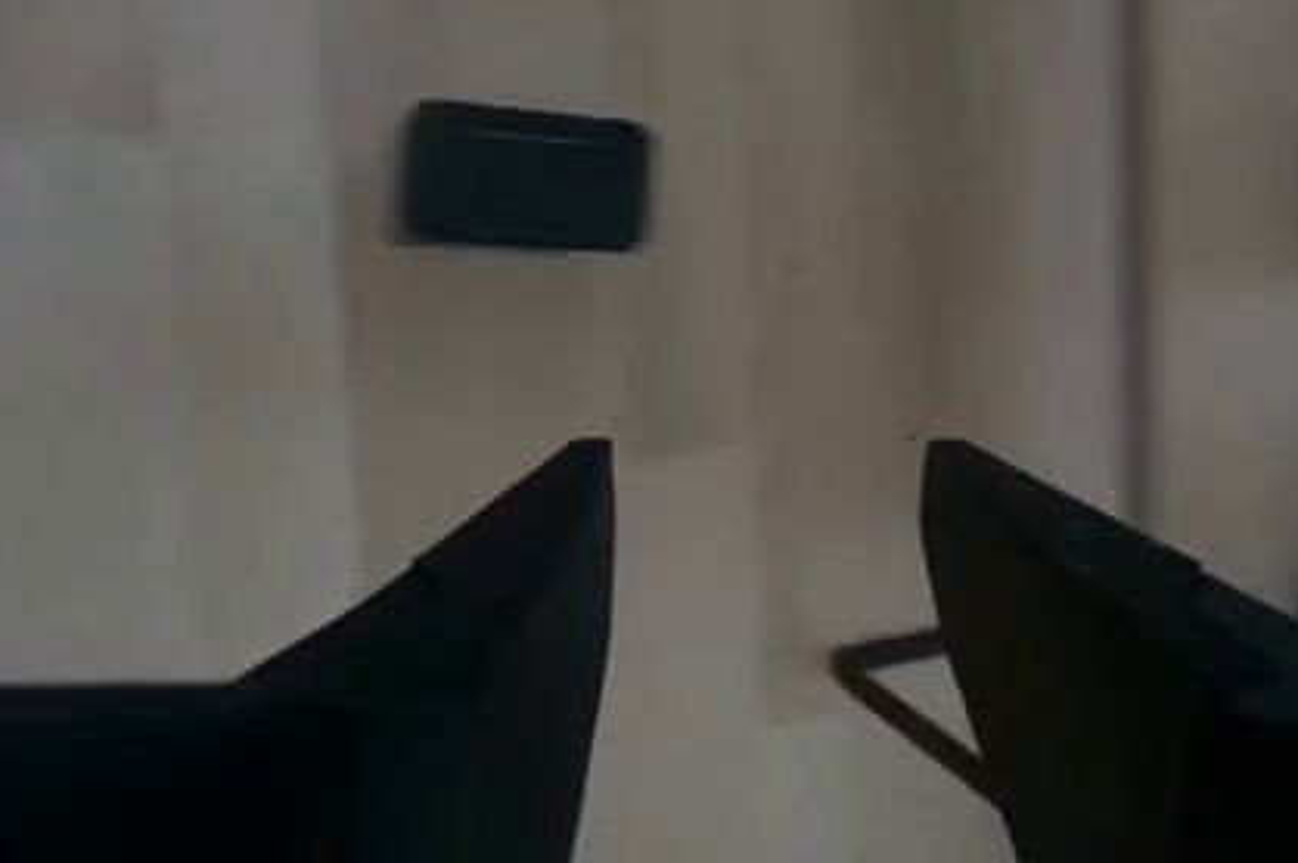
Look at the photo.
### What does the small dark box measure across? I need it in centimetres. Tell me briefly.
The width across the small dark box works out to 3.1 cm.

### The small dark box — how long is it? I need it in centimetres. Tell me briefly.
The real-world length of the small dark box comes to approximately 5.6 cm.

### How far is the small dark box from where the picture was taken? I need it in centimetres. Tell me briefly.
The range from the camera to the small dark box is 23.0 cm.

